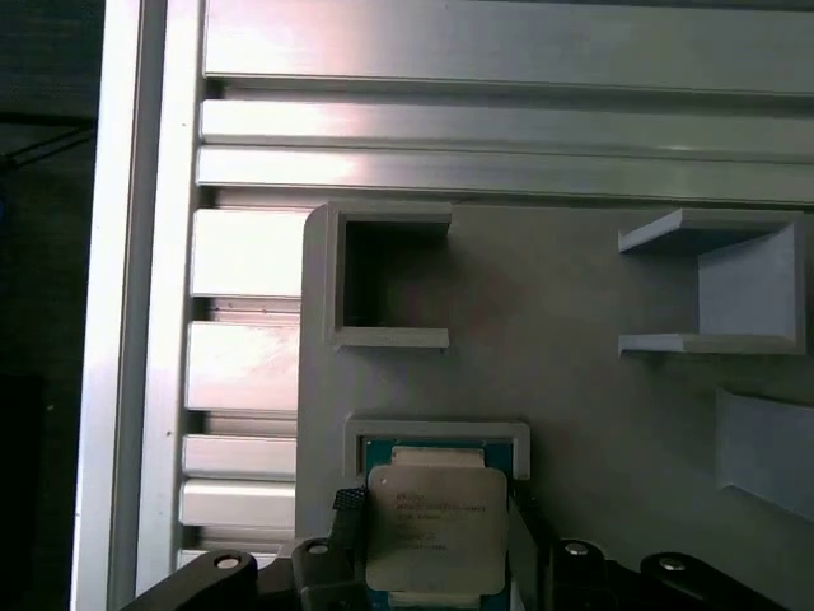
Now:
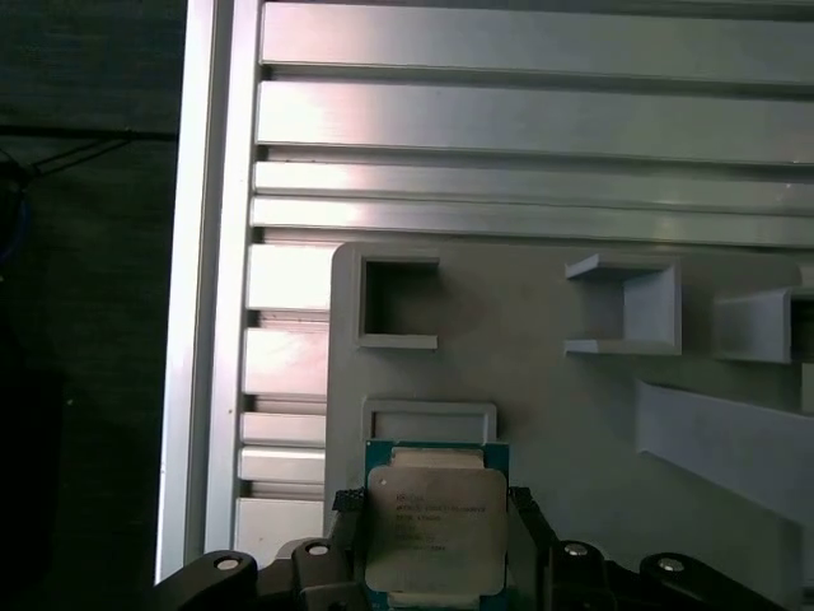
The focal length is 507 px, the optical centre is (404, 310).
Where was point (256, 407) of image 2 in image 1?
[204, 427]
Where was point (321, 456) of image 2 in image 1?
[289, 492]
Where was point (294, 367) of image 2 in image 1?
[255, 373]
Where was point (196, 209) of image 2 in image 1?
[124, 163]
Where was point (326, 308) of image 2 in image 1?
[298, 294]
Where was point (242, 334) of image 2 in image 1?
[185, 328]
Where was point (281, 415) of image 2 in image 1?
[237, 438]
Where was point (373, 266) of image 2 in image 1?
[357, 230]
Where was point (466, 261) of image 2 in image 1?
[485, 229]
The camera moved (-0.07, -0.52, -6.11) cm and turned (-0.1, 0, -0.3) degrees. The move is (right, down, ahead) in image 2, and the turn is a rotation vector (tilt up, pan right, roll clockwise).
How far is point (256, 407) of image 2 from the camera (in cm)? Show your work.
Match in image 1: (204, 427)
Lens distortion: small
Corrected for the turn = (204, 427) rotated by (0.1, 0, 0.3) degrees = (203, 425)
Parallax in x = 203 − 256 = -53 px
Pixels from centre = 203 − 404 = -201 px
Depth = (focal length × move right − pixels from centre × move ahead) ÷ parallax = (507 × (-0.07) − (-201) × (-6.11)) ÷ (-53) = (-35.49 − 1228.11) ÷ (-53) = -1263.6 ÷ (-53) = 23.8 cm
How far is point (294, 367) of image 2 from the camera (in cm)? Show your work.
Match in image 1: (255, 373)
Lens distortion: small
Corrected for the turn = (255, 373) rotated by (0.1, 0, 0.3) degrees = (255, 371)
Parallax in x = 255 − 294 = -39 px
Pixels from centre = 255 − 404 = -149 px
Depth = (focal length × move right − pixels from centre × move ahead) ÷ parallax = (507 × (-0.07) − (-149) × (-6.11)) ÷ (-39) = (-35.49 − 910.39) ÷ (-39) = -945.88 ÷ (-39) = 24.3 cm
